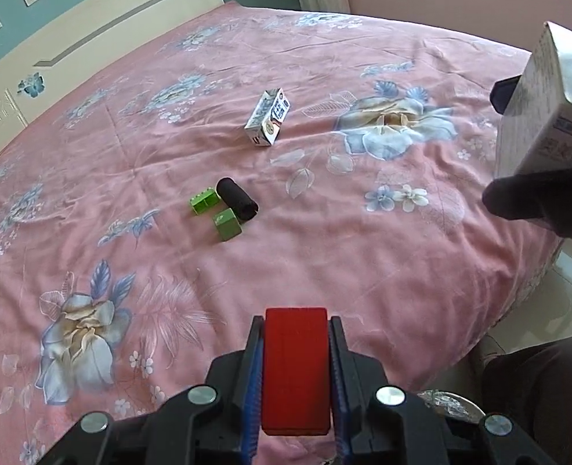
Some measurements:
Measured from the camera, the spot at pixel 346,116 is 600 mm away.
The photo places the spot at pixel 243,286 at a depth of 421 mm.
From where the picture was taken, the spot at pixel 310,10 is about 2030 mm away.
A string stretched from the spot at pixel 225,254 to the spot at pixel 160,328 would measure 131 mm.
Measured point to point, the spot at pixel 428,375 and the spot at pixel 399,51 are 720 mm apart.
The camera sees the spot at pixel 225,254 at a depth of 472 mm.
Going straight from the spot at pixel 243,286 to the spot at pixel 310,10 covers 2241 mm.
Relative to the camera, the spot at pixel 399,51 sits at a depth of 748 mm.
